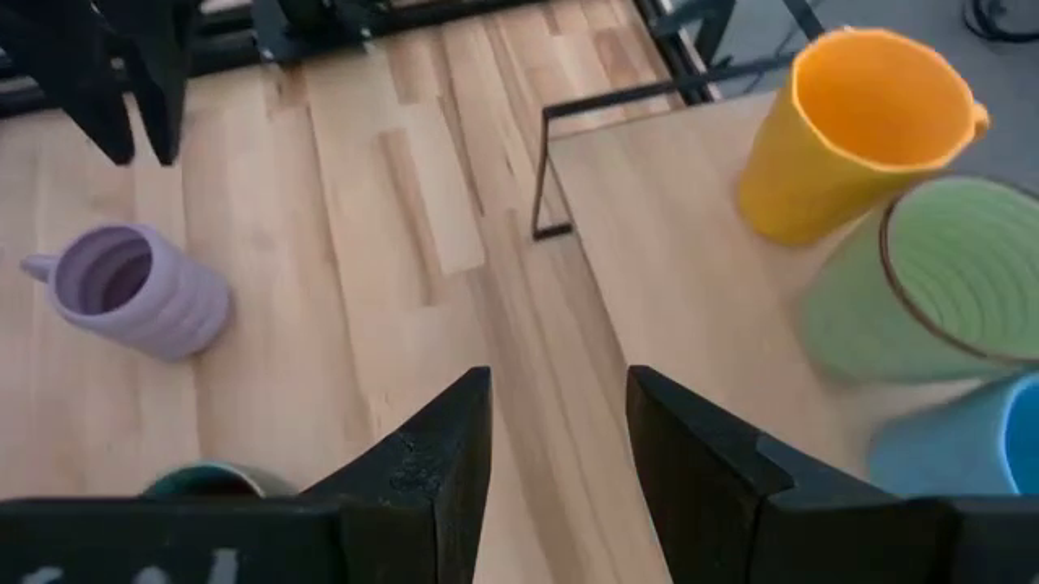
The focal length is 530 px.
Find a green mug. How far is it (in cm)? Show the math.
Location: (965, 237)
Endpoints: (918, 185), (918, 380)
Span in the image = 380 − 185 = 195 px
Real span ≈ 8.9 cm
Depth = focal length × real span ÷ span in the image = 530 × 8.9 ÷ 195 = 24.2 cm
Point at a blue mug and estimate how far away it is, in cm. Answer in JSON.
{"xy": [958, 448], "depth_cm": 22.3}
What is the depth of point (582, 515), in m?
0.416
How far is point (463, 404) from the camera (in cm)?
8.5
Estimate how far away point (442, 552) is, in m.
0.063
